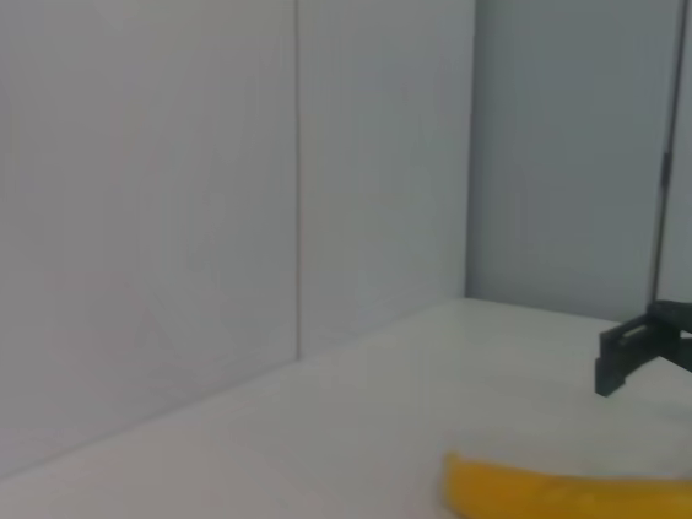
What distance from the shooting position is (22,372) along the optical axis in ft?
1.780

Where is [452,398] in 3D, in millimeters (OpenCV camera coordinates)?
(101, 132, 711)

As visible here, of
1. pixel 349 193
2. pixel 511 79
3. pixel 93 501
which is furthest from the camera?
pixel 511 79

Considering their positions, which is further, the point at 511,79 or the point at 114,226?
the point at 511,79

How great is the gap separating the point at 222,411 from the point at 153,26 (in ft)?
1.087

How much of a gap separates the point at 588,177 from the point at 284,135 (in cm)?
51.2

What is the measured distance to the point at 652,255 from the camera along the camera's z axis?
3.390 feet

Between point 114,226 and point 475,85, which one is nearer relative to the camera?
point 114,226

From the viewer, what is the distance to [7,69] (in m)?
0.499

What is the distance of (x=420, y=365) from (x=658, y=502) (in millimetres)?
385

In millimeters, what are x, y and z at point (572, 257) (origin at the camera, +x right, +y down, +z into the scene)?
(331, -4, 1096)

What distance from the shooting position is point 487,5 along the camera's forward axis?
1.099 m

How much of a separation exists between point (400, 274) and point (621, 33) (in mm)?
436

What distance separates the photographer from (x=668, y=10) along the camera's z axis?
965mm

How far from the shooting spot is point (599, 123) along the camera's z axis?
104.0cm

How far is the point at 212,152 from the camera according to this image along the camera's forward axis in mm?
669

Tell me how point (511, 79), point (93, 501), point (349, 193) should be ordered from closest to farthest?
point (93, 501) < point (349, 193) < point (511, 79)

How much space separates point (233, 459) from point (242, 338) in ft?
0.598

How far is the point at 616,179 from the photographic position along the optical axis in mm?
1041

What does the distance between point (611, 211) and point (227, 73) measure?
24.48 inches

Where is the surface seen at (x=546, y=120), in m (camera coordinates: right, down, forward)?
(0.289, -0.200, 1.081)

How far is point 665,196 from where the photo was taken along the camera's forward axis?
3.313 feet
